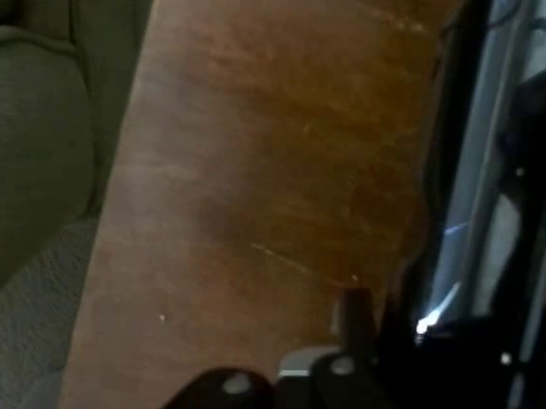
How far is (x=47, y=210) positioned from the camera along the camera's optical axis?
1.429ft

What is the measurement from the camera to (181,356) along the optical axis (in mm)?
234

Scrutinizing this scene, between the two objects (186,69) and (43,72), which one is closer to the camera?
(186,69)

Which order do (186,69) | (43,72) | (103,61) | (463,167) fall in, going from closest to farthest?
(463,167)
(186,69)
(43,72)
(103,61)

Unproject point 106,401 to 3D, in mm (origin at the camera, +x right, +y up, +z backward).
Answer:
(-55, -66, -237)

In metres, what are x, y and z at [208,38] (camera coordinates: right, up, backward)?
(-0.019, 0.049, -0.215)

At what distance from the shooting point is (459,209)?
13.6 centimetres

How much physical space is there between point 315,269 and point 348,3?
0.082m

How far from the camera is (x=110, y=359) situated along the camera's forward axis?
234 mm

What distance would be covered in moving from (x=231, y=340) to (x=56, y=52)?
1.140 feet

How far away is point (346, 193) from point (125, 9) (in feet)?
1.871

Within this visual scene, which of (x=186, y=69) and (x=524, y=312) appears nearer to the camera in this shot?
(x=524, y=312)

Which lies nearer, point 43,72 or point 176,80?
point 176,80

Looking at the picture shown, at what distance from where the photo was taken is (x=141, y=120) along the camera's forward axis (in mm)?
219

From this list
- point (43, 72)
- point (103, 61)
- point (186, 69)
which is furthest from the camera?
point (103, 61)

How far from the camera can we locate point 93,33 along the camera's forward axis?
24.57 inches

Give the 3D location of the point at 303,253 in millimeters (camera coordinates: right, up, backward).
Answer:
(10, -16, -227)

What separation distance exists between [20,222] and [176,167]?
0.652 ft

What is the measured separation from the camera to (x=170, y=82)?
0.713 feet

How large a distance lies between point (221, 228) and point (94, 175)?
352 millimetres

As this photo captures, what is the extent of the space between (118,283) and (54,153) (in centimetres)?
23.6

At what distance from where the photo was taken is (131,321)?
23.2 cm

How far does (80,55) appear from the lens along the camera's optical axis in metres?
0.589
